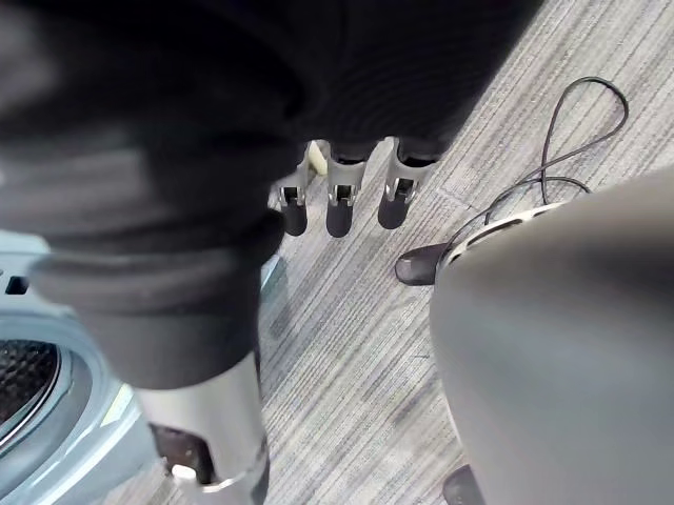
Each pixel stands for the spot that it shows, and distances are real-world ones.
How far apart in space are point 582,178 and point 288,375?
641mm

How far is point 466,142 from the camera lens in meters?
0.573

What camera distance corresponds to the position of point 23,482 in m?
0.395

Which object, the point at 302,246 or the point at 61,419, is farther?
the point at 302,246

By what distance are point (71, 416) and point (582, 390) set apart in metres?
0.535

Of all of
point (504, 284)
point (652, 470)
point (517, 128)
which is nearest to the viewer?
point (652, 470)

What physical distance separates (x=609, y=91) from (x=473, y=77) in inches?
26.55

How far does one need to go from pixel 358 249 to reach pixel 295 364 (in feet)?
0.880

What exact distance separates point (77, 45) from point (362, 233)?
594 millimetres

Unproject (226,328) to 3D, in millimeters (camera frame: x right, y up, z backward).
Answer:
(-19, -12, -60)

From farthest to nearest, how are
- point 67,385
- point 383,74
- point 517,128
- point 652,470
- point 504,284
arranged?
point 517,128, point 67,385, point 504,284, point 652,470, point 383,74

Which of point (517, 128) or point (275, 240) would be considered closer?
point (275, 240)

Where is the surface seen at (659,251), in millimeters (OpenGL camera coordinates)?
(93, 4, -87)

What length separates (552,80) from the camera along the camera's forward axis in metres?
0.537

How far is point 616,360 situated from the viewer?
0.092 meters

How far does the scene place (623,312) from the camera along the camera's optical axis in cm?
9.2

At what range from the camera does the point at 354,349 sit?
2.030ft

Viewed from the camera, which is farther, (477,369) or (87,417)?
(87,417)

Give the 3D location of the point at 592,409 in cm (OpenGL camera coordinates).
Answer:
(8.0, -4.4, -9.6)

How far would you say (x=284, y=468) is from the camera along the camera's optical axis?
0.650 meters

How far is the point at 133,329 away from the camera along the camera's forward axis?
0.054 meters

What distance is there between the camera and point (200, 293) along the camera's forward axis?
54mm

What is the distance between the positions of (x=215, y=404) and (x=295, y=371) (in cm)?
61.8
